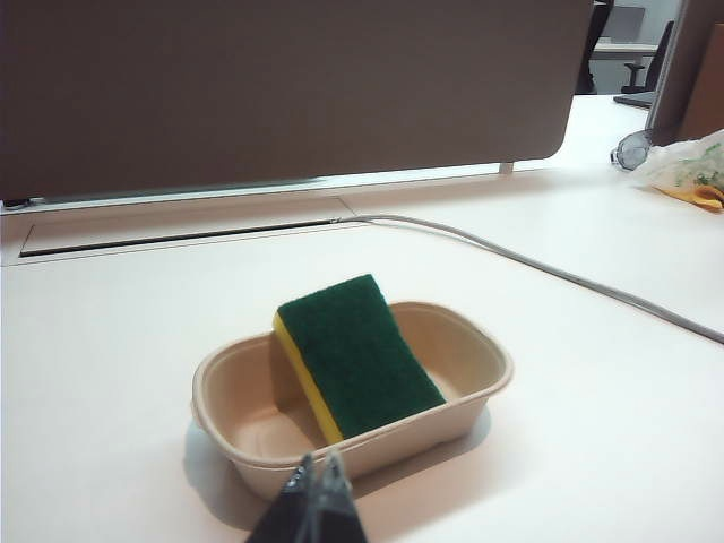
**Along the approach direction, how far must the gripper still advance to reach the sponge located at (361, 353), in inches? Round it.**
7

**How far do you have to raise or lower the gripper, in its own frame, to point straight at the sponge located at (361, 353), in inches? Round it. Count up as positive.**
-5

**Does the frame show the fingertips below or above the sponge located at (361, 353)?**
below

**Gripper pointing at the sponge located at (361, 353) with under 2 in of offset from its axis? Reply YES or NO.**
NO

